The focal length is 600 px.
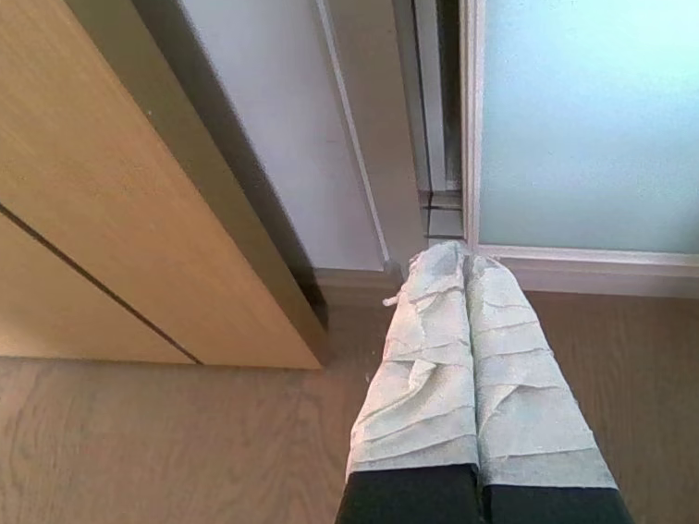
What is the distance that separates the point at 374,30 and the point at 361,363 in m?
0.420

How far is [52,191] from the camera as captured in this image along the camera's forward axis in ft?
1.350

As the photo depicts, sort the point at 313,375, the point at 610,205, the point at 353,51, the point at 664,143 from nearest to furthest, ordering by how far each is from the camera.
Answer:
the point at 353,51
the point at 664,143
the point at 610,205
the point at 313,375

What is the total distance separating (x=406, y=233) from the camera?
65.5 centimetres

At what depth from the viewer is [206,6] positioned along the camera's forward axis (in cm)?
40.1

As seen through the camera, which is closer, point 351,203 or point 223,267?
point 223,267

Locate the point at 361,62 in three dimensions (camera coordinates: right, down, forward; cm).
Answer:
(0.9, -14.4, 44.2)

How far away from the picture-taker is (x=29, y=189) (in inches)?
16.24

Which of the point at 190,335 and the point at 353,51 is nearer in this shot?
the point at 353,51

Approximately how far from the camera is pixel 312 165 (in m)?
0.547

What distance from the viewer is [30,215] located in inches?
17.59

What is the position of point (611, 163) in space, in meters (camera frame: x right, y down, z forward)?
(0.247, -0.093, 0.549)

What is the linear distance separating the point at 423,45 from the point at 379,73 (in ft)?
0.428

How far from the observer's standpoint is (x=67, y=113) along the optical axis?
0.337m

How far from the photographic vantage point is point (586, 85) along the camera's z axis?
1.529 ft

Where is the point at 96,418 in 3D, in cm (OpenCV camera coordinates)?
(-30.8, 19.2, 74.8)

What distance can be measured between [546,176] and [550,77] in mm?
136

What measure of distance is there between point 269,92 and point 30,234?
21.0cm

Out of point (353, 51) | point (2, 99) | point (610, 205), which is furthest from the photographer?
point (610, 205)

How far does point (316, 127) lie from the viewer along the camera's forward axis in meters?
0.500

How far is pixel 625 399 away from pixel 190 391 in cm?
52.1

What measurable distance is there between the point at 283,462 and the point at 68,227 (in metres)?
0.367

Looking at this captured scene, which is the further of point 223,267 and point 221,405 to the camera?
point 221,405
